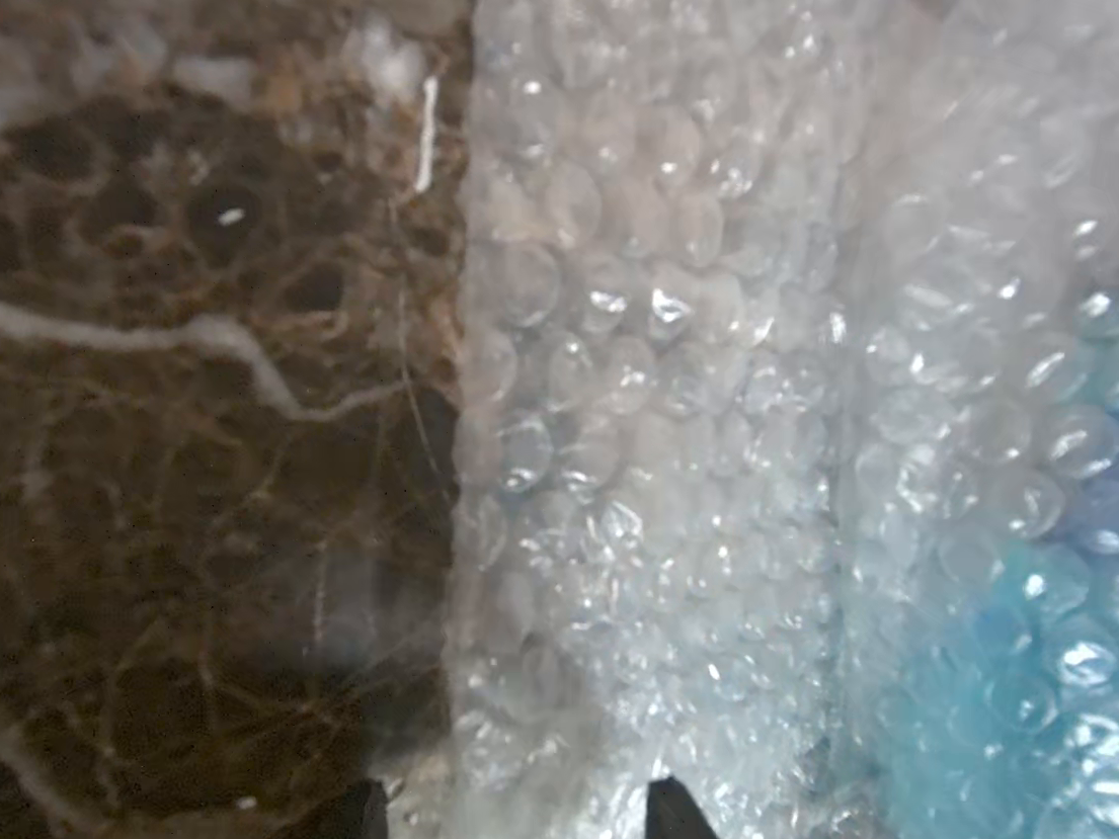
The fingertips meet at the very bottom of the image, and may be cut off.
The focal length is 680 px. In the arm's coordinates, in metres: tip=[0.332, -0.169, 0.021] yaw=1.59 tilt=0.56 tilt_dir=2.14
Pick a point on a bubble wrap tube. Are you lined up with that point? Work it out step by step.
Bubble wrap tube: at (1071, 481)
Spot straight below the gripper: (478, 772)
Error right in the image ≈ 0.078 m
Error up in the image ≈ 0.043 m
Image right, in the arm's axes = (cos(yaw), sin(yaw)) = (cos(1.59), sin(1.59)) = (-0.019, 1.000)
Image up, in the arm's axes = (-sin(yaw), cos(yaw)) = (-1.000, -0.019)
Move = error right × image right + error up × image up = 0.078 × (-0.019, 1.000) + 0.043 × (-1.000, -0.019) = (-0.044, 0.077) m
Goal = tip + move = (0.332, -0.169) + (-0.044, 0.077) = (0.288, -0.092) m
Length of the move = √((-0.044)² + 0.077²) = 0.089 m
Lined up (within 0.02 m)? 0.089 ≥ 0.02, so no
